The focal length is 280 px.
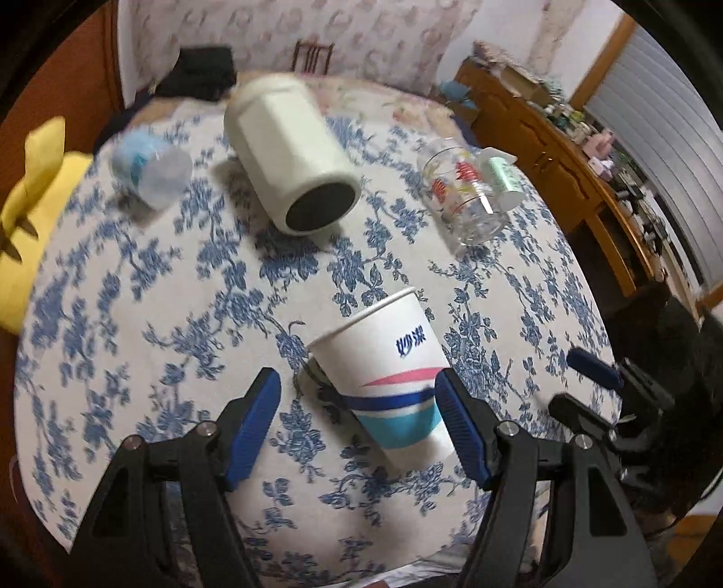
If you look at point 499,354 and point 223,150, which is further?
point 223,150

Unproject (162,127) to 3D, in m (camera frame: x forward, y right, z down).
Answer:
(0.236, -0.254, -0.223)

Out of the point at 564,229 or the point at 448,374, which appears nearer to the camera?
the point at 448,374

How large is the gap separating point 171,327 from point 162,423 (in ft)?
0.21

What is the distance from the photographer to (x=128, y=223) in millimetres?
173

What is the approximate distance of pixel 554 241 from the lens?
33.1 cm

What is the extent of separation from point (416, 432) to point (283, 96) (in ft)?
0.80

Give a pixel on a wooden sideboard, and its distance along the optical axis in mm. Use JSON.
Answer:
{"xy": [564, 172], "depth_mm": 973}

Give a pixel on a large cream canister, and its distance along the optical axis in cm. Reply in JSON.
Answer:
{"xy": [289, 154], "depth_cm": 15.8}

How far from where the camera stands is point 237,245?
7.60 inches

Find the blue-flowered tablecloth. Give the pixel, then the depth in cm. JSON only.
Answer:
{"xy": [180, 290], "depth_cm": 16.6}

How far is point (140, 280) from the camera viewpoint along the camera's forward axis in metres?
0.16

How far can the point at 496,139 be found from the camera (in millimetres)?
1347

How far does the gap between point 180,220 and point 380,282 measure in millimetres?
173

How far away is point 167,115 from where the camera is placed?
576 millimetres

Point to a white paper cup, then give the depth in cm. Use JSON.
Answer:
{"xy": [392, 376], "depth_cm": 12.0}

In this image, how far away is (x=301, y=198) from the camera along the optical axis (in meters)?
0.17

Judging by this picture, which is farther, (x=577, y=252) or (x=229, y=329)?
(x=577, y=252)

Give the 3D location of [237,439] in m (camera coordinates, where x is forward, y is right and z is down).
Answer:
(0.070, -0.037, 0.042)

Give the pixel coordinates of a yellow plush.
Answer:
[27,217]

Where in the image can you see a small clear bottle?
(151, 170)

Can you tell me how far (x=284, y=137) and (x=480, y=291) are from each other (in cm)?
20.6

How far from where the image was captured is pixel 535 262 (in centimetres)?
28.7
